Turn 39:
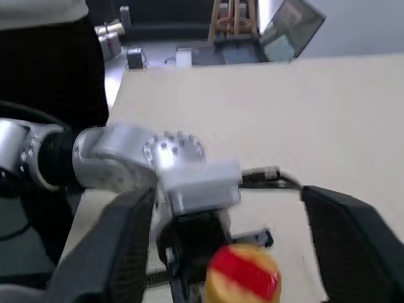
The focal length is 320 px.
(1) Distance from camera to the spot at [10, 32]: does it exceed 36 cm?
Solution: yes
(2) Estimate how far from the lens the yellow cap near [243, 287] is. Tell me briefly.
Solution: 11.7 cm or so.
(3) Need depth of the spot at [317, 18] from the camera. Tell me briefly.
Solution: I'd say 84.2 cm.
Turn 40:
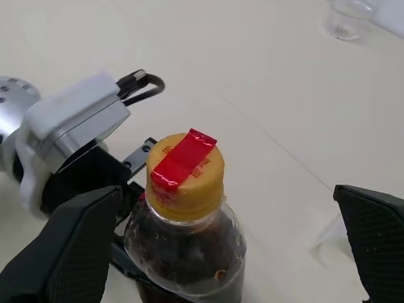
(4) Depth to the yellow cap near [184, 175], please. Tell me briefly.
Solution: It's about 10.6 cm away.
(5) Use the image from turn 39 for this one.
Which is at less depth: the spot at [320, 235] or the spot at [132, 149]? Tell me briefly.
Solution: The spot at [320, 235] sits closer.
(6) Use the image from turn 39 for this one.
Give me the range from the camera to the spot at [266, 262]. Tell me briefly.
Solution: Looks like 12.4 cm.
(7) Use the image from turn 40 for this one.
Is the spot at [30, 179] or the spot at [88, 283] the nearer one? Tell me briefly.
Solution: The spot at [88, 283].
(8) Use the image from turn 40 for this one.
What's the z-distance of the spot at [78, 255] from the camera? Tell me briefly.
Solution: Around 6.8 cm.
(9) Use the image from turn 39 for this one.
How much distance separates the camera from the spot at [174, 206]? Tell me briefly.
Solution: Roughly 19.6 cm.
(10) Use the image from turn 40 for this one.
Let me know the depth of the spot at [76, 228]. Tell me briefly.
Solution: Its depth is about 6.9 cm.
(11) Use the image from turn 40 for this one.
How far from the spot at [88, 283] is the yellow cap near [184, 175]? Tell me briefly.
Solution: Close to 4.5 cm.
